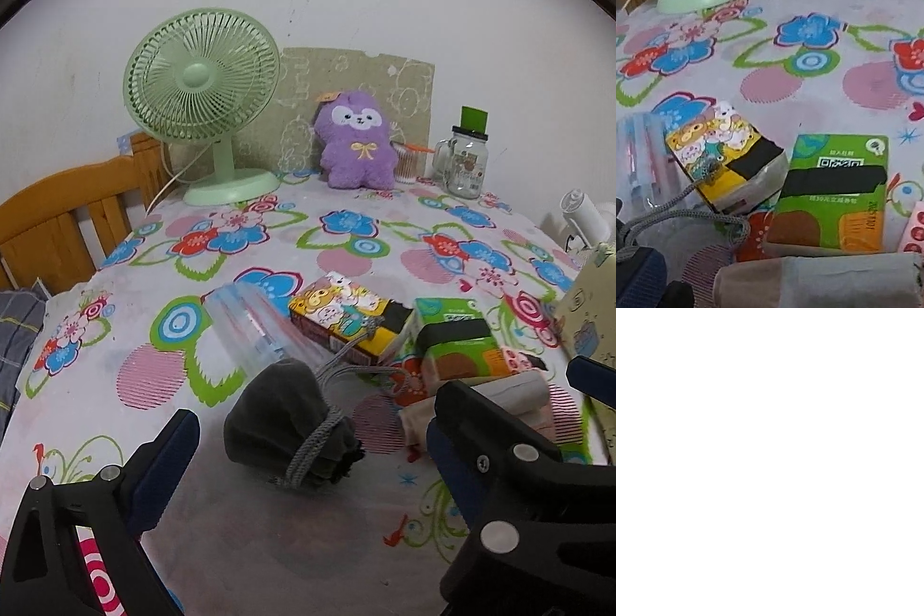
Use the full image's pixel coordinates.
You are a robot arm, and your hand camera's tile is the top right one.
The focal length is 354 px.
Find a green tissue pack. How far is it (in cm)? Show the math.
Position in the image: (835, 202)
Edges: (783, 187), (886, 195)
Apparent size = √((886 - 783)² + (195 - 187)²) = 103 px
Real size ≈ 5.1 cm
Distance = focal length × real size / apparent size = 354 × 5.1 / 103 = 17.5 cm
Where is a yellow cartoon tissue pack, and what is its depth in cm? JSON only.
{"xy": [729, 162], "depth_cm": 19.5}
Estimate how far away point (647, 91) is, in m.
0.31
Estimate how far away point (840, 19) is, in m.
0.37
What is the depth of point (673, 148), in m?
0.21
